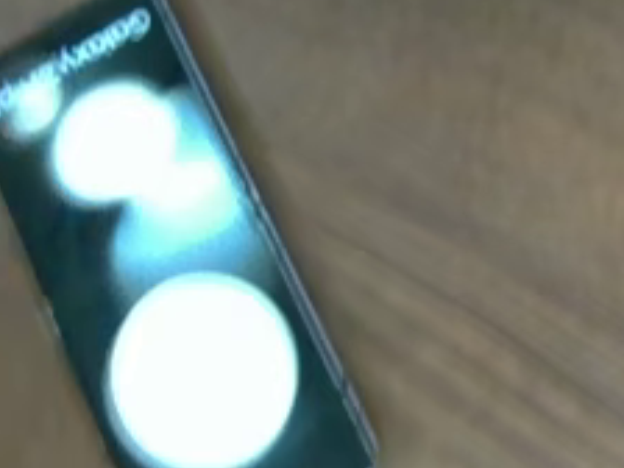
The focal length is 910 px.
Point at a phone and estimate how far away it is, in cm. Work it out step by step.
Position in the image: (235, 427)
Opposite edges: (55, 329), (271, 226)
Size in the image = √((271 − 55)² + (329 − 226)²) = 239 px
True size ≈ 7.2 cm
Depth = focal length × true size / size in the image = 910 × 7.2 / 239 = 27.4 cm
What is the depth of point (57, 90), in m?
0.273
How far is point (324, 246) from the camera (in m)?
0.261
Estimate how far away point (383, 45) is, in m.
0.265
